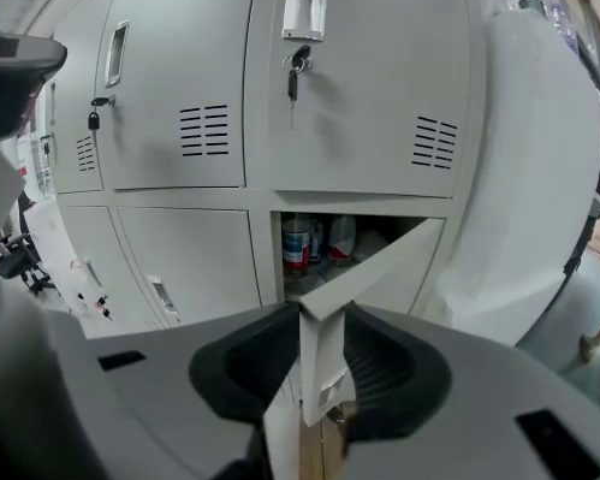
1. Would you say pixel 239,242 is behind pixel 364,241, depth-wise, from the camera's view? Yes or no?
no
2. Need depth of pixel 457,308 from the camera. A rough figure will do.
Roughly 0.24 m from the viewpoint.
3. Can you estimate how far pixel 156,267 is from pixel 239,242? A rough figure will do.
roughly 0.20 m
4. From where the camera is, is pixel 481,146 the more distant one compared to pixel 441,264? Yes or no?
no
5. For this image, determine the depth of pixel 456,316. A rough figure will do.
Roughly 0.24 m from the viewpoint.
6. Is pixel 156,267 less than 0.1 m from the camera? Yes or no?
no
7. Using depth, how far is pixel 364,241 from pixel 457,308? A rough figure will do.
About 0.26 m.
